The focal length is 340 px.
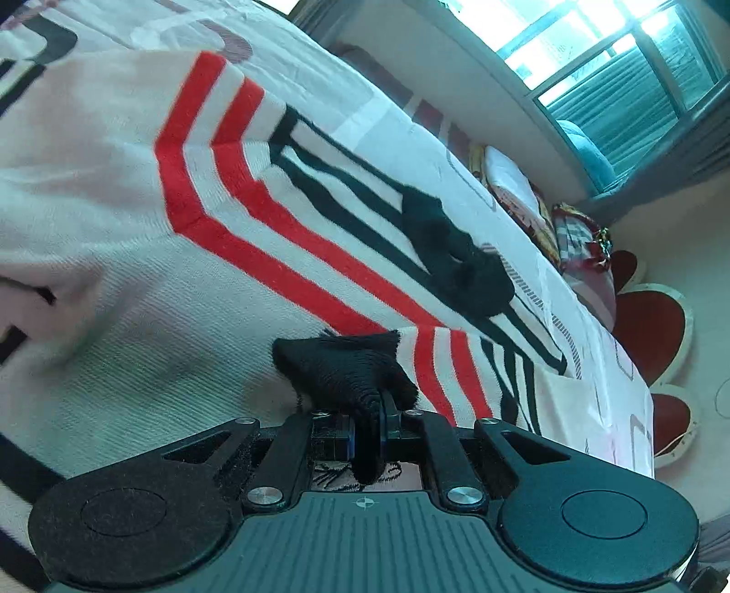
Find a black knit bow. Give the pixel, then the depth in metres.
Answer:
(456, 255), 0.284 metres

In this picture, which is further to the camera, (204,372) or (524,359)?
(524,359)

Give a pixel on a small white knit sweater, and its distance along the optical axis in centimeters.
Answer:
[136,255], 10.7 centimeters

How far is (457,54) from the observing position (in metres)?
1.339

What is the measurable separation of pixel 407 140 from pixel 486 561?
0.393 m

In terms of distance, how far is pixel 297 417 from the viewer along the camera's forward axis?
99 mm

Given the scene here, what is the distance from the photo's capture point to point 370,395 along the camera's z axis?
12.2cm

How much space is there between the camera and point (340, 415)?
11.1cm

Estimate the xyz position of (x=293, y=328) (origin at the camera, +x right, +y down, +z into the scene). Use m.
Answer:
(-0.033, 0.006, 0.151)

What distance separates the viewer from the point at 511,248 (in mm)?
416

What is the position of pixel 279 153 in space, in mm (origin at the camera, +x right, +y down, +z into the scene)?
(-55, -101, 193)

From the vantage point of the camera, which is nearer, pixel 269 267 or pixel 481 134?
pixel 269 267

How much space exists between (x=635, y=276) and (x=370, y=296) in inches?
86.68

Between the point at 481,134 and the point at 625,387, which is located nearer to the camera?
the point at 625,387

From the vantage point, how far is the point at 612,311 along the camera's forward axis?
4.448ft

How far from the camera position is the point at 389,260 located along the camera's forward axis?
223mm

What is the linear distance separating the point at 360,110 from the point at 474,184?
0.657ft

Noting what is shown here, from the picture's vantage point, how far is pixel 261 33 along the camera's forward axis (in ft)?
0.900

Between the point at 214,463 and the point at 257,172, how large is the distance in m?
0.157
